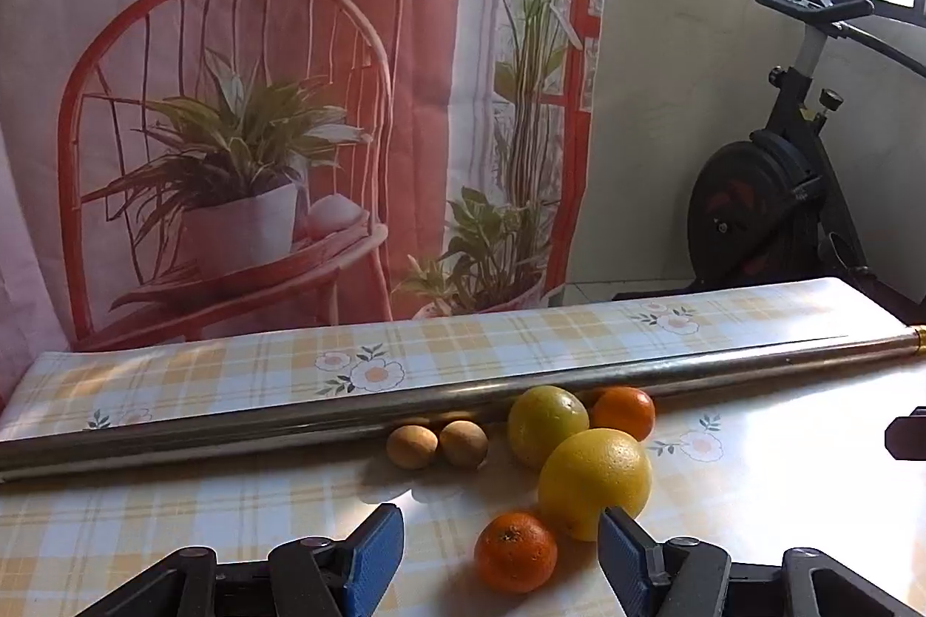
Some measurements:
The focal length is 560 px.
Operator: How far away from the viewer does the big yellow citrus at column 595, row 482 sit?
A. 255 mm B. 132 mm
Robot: A
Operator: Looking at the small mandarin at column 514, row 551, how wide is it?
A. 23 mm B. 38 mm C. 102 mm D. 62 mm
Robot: B
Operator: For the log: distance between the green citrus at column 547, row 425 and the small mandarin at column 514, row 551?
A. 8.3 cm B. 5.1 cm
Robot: A
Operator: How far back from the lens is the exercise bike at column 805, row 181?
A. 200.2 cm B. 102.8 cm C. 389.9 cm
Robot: B
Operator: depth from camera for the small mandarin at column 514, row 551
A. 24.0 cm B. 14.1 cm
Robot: A
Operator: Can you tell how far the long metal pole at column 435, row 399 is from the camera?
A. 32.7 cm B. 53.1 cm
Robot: A
